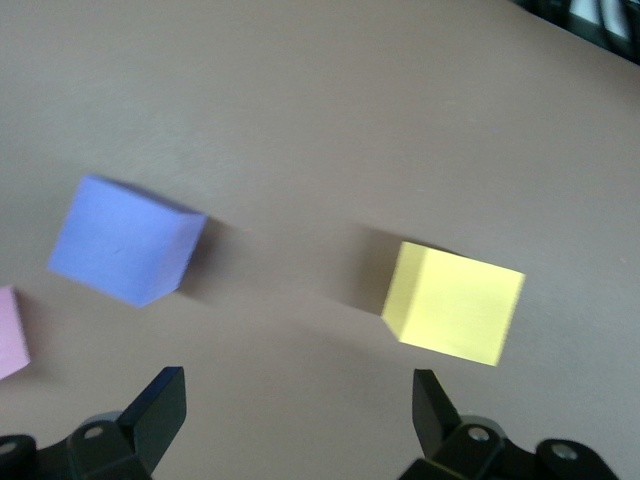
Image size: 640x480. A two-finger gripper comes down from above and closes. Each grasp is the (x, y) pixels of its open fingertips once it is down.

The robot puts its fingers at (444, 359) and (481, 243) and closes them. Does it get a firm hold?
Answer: Yes

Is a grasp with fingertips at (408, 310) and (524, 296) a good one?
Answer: No

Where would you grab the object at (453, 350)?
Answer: [[421, 354], [466, 238]]

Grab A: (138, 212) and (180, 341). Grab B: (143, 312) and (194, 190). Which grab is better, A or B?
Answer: B

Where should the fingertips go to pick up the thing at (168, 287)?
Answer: [[115, 172], [153, 305]]

